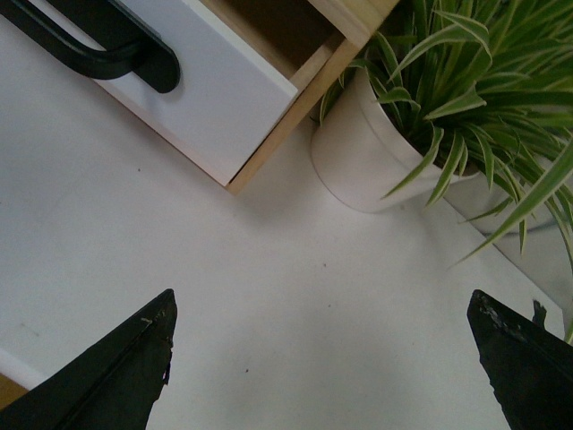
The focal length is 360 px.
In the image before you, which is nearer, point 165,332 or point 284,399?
point 165,332

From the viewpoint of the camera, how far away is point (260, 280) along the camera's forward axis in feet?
1.143

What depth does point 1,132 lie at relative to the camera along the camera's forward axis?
285mm

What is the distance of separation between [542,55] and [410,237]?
0.892 feet

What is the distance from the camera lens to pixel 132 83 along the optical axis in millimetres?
206

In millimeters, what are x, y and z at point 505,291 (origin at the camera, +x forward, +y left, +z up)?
(556, -344, -114)

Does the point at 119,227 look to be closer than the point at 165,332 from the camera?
No

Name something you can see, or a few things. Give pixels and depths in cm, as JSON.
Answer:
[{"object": "pot", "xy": [358, 152], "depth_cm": 38.0}]

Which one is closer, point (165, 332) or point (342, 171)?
point (165, 332)

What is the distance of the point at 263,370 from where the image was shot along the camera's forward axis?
1.023ft

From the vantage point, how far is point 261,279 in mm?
349

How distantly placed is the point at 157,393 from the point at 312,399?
26.9cm

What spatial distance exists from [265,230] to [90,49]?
24.2cm

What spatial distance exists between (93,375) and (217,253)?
271 mm

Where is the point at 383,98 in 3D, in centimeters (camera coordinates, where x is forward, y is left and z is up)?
(26.1, -7.1, 8.8)

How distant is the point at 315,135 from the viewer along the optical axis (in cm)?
46.2

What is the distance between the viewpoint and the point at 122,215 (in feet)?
1.003

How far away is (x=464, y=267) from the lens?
1.733 feet
